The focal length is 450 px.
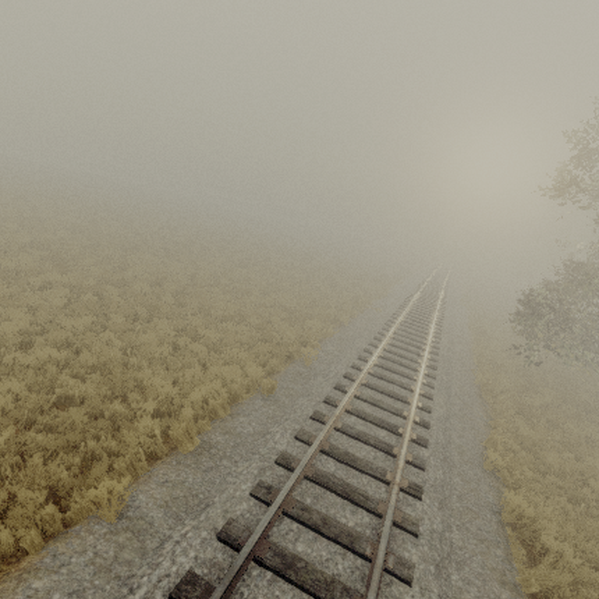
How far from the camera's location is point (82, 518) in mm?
6232

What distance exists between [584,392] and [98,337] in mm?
20912

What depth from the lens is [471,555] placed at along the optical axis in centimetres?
795

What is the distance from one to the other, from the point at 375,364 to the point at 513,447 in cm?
429

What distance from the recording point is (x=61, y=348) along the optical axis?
10479mm

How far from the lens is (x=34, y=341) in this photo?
35.3 ft

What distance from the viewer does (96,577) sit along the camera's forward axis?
529 centimetres

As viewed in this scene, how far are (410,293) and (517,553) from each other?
26736 millimetres

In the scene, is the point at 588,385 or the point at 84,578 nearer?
the point at 84,578

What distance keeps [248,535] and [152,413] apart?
11.6 ft

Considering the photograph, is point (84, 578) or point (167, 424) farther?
point (167, 424)

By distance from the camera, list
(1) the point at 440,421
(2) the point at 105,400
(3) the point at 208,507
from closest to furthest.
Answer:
(3) the point at 208,507
(2) the point at 105,400
(1) the point at 440,421

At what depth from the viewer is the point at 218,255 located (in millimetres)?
28104

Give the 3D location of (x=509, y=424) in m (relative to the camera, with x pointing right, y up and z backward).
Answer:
(6.46, -3.79, -15.19)

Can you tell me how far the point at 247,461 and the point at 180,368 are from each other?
455 cm

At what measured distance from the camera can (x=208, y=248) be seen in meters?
28.7

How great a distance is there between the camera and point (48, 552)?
5.47m

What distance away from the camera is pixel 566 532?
9.42m

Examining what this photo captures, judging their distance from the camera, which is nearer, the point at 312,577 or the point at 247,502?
the point at 312,577

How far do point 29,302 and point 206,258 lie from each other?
14.4 metres

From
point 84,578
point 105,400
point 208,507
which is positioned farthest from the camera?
point 105,400
